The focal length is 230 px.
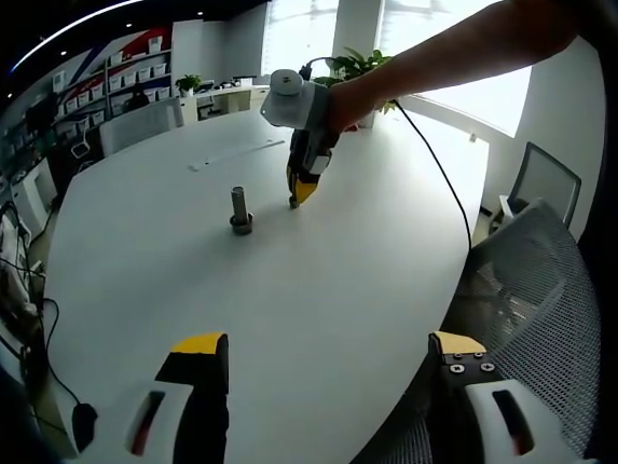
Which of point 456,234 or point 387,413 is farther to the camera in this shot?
point 456,234

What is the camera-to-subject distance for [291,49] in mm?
2932

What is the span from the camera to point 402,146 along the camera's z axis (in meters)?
0.746

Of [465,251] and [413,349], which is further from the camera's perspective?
[465,251]

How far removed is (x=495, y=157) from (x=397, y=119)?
1455 mm

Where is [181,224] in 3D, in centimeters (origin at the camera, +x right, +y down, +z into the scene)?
(-21.5, -1.3, 34.2)

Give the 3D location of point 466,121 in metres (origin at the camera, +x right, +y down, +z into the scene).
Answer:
(1.627, -1.185, 1.773)

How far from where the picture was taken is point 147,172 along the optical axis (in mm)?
515

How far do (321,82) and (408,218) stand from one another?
0.741m

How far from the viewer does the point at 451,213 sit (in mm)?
418

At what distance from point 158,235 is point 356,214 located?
340 mm

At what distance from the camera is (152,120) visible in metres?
0.797

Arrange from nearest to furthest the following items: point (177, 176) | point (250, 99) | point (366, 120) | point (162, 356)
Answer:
1. point (162, 356)
2. point (177, 176)
3. point (366, 120)
4. point (250, 99)

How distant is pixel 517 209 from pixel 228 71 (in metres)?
5.671

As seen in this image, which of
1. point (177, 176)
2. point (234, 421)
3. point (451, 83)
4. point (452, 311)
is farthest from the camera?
point (177, 176)

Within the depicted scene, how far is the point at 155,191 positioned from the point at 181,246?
23.0cm

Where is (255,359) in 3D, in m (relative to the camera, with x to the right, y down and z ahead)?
(-0.054, 0.123, 0.193)

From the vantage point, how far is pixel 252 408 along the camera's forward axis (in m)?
0.155

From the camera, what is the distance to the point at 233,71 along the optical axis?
156.40 inches

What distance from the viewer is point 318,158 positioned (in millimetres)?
304

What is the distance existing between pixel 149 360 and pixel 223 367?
0.174m

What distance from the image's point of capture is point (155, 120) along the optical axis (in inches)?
31.77

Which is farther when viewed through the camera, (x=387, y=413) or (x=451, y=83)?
(x=451, y=83)
